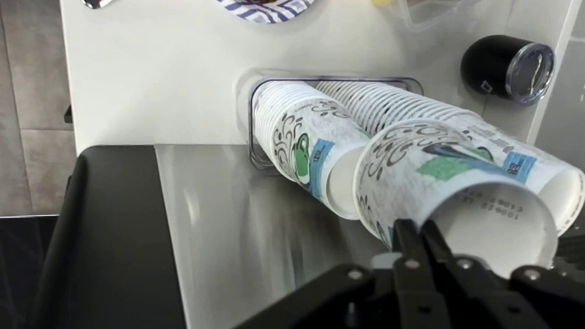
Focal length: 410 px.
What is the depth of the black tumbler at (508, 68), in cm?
57.0
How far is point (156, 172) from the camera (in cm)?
42.0
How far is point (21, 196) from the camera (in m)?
1.225
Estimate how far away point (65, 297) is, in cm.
24.1
